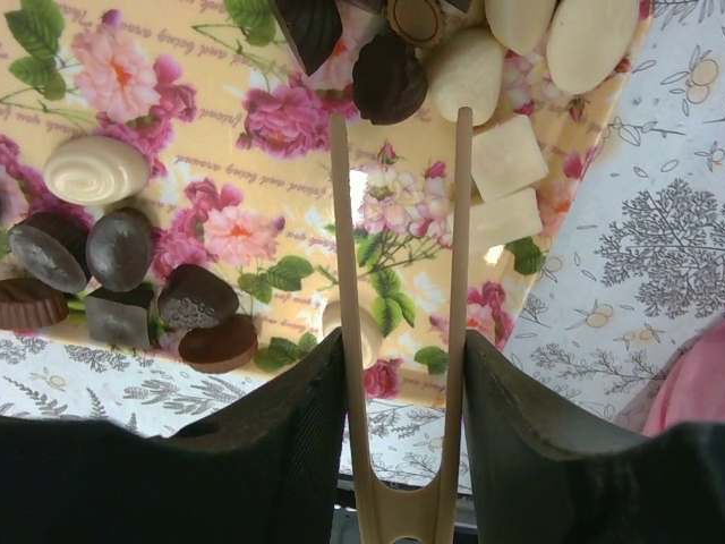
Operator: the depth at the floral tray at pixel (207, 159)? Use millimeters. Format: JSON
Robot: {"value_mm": 204}
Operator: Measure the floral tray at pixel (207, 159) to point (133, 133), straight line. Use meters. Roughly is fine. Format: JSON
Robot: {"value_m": 0.03}
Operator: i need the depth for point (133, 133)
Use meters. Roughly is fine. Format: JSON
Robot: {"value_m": 0.20}
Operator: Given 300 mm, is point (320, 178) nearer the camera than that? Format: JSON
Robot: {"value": true}
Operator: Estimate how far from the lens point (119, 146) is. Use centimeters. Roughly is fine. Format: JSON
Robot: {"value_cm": 20}
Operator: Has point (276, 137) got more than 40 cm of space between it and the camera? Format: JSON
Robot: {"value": false}
